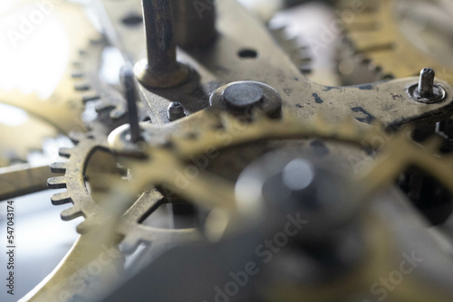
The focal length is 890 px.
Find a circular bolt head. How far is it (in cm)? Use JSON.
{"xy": [243, 95], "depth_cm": 14.7}
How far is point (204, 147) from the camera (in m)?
0.14
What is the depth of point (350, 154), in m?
0.14
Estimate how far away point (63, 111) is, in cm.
19.5
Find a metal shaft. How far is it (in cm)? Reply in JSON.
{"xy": [131, 104], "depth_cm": 13.8}
